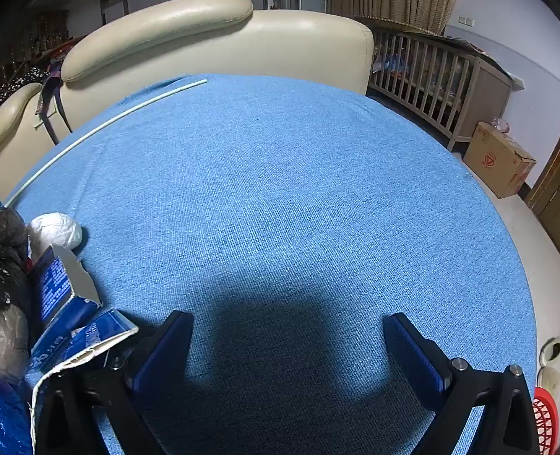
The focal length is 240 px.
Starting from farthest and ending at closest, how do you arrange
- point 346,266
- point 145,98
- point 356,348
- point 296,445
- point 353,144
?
point 145,98
point 353,144
point 346,266
point 356,348
point 296,445

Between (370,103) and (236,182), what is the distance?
28.3 cm

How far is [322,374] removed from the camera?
0.092m

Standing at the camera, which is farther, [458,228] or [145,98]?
[145,98]

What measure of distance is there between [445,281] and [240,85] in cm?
45.5

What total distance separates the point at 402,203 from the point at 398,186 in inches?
0.87

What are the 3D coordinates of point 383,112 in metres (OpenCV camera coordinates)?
(0.153, -0.175, 0.299)

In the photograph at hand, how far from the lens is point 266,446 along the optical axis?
0.070 metres

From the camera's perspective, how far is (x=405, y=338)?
0.266ft

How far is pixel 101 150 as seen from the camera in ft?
0.860

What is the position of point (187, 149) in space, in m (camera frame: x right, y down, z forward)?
(-0.097, -0.083, 0.226)

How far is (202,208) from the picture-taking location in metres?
0.165

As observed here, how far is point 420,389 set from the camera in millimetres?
61

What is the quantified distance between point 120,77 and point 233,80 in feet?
1.000

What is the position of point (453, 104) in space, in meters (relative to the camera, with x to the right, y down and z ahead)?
(1.159, -0.864, 1.107)

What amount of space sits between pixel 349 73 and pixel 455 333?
0.683 meters

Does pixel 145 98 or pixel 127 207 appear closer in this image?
pixel 127 207

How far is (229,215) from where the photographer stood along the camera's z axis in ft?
0.523

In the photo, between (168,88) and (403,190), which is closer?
(403,190)

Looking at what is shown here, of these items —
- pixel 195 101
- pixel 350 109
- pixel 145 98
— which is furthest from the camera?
pixel 145 98

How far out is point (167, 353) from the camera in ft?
0.253

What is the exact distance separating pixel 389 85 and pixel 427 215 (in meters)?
2.158

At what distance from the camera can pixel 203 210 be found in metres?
0.163
